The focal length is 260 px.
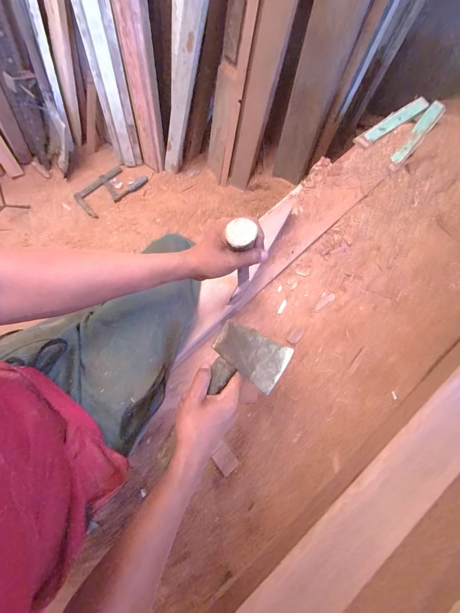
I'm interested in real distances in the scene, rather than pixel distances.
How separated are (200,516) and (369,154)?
38.75 inches

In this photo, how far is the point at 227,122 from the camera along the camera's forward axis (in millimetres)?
1204

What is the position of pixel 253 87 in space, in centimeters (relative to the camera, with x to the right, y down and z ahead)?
(9.4, -86.2, 104.1)

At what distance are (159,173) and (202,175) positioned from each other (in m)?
0.24

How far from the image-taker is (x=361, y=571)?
424mm

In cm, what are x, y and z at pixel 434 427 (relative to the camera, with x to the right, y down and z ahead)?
(36.0, 21.4, 46.5)

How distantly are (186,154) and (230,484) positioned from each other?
151.0cm

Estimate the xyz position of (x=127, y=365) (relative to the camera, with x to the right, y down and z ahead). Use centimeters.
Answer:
(-15.9, 9.1, 41.1)

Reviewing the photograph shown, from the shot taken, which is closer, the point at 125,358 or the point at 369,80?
the point at 125,358

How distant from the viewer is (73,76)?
128.8cm

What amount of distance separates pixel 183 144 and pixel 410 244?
47.58 inches

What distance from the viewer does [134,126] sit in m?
1.33

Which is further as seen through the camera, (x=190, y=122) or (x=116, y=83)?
(x=190, y=122)

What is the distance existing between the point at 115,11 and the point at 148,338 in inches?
49.77

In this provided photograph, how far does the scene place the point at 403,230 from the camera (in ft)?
2.37

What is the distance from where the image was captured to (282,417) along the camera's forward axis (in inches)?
22.03

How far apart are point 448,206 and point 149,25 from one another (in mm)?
1209

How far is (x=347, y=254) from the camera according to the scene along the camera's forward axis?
0.71 metres

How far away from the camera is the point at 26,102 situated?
135.4cm

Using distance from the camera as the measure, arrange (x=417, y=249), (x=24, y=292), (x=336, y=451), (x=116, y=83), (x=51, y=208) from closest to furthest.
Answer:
(x=24, y=292)
(x=336, y=451)
(x=417, y=249)
(x=116, y=83)
(x=51, y=208)

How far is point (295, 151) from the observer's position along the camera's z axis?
1197mm

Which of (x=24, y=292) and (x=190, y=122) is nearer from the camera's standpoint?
(x=24, y=292)

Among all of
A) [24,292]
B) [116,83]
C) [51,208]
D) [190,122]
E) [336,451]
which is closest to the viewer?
[24,292]
